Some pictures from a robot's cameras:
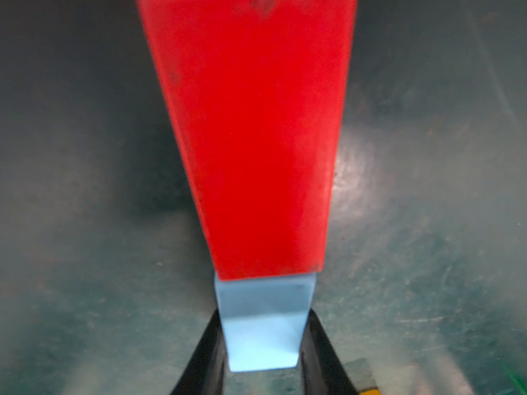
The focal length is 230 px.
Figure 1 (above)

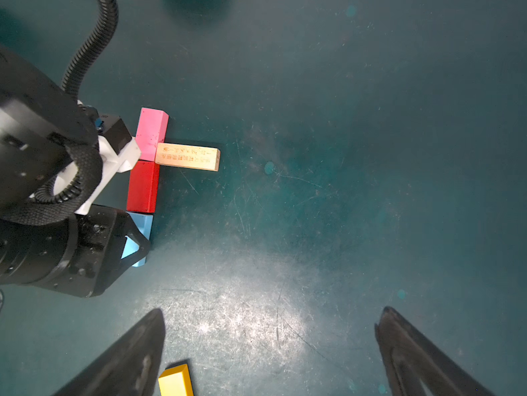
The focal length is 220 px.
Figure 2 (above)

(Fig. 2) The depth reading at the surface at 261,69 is 298 mm.
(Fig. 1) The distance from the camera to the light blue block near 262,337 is 85 mm.
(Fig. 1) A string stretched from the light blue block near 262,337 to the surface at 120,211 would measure 62 mm.
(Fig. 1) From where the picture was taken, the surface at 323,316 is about 100 mm away.
